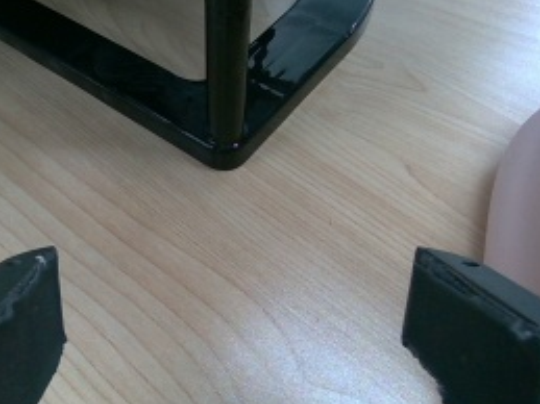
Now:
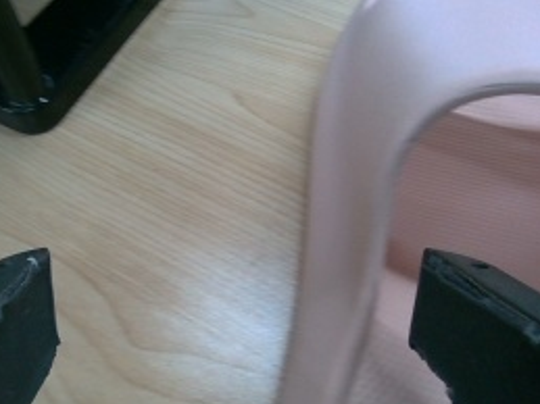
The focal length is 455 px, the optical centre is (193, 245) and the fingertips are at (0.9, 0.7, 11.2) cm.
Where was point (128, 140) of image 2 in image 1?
[305, 190]
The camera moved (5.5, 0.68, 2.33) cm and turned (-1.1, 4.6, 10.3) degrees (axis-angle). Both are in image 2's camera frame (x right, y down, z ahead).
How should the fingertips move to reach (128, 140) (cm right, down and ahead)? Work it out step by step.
In image 1: (305, 190)
Lens distortion: small
Corrected for the turn = (305, 190) rotated by (1.1, -4.6, -10.3) degrees = (255, 166)
Parallax in x = 255 - 128 = 127 px
Pixels from centre = 255 - 193 = 62 px
Depth = (focal length × move right - pixels from centre × move ahead) / parallax = (455 × 5.5 - 62 × 2.33) / 127 = (2502.5 - 144.46) / 127 = 2358.04 / 127 = 18.6 cm
Right of the camera = (x - centre x) × depth / focal length = (128 - 193) × 18.6 / 455 = -2.7 cm
Down from the camera = (y - centre y) × depth / focal length = (140 - 245) × 18.6 / 455 = -4.3 cm
From the fingertips = (right, down, depth) - fingertips = (-2.7, -4.3, 18.6) - (0.9, 0.7, 11.2) = (-3.6, -5.0, 7.4) cm
Would the fingertips close on that exact spot? no
